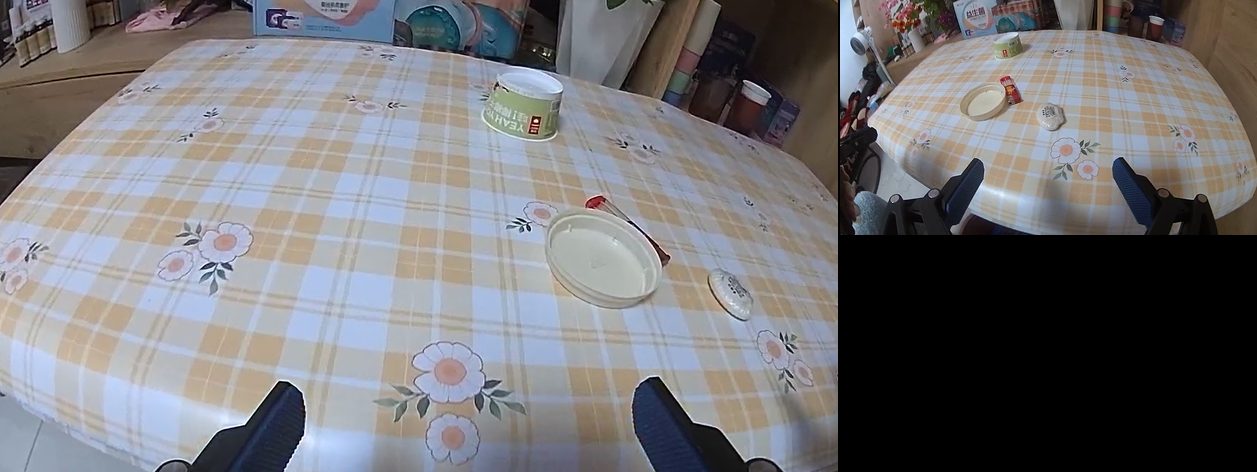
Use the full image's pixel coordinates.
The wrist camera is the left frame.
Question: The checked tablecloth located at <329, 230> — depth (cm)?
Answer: It's 28.5 cm away.

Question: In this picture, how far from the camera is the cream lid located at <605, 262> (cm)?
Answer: It's about 31.4 cm away.

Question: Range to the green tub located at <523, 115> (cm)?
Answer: Roughly 41.2 cm from the viewpoint.

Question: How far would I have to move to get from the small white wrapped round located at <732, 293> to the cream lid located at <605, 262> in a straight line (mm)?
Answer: 116 mm

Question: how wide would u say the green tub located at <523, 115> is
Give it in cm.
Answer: About 7.6 cm, judging by the image.

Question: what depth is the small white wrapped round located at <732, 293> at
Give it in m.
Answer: About 0.301 m from the camera.

